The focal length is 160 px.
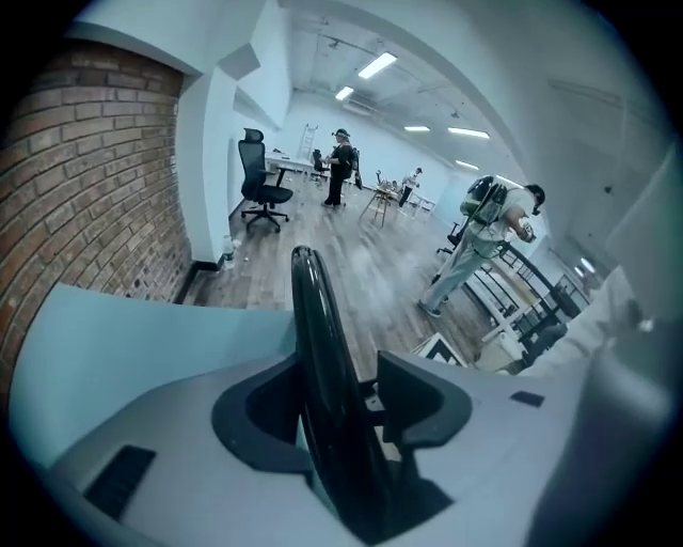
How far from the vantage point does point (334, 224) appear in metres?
2.706

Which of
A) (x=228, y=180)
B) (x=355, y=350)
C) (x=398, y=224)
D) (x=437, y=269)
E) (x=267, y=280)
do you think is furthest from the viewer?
(x=398, y=224)

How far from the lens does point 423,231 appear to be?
4.364 metres

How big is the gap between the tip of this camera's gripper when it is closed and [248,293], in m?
1.323

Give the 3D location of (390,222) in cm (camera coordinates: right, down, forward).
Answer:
(123.6, -126.8, 386.6)

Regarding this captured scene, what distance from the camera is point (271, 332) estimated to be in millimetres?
309

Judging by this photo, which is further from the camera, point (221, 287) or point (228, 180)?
point (228, 180)

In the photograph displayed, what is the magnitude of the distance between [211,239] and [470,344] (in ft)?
9.060

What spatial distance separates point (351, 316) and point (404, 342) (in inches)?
20.58

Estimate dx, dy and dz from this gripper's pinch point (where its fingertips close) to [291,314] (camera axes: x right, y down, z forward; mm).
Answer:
(-119, 41, 241)

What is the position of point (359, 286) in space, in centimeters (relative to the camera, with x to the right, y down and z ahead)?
(18.9, 14.3, 166.1)

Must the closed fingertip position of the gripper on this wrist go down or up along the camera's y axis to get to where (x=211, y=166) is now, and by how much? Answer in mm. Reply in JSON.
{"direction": "up", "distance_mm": 796}

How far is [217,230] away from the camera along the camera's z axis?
1.149 m

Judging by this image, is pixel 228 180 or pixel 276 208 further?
pixel 276 208

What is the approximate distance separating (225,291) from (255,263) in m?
0.420

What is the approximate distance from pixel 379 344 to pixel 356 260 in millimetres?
1125

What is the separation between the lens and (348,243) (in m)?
2.337

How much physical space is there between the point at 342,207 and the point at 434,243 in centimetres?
258.0

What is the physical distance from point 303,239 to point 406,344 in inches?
65.55

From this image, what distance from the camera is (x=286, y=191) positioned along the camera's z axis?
6.522 feet

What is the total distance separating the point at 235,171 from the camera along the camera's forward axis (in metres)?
1.727

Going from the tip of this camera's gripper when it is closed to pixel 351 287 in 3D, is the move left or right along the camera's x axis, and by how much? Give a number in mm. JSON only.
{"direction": "right", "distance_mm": 101}

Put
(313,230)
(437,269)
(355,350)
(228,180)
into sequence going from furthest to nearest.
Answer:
(437,269)
(313,230)
(228,180)
(355,350)

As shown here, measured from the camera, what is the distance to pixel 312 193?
3847 millimetres

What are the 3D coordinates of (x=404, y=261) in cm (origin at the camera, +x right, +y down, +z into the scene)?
(102.3, -19.0, 247.0)

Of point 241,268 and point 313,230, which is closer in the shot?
point 241,268

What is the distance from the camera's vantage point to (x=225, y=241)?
1185mm
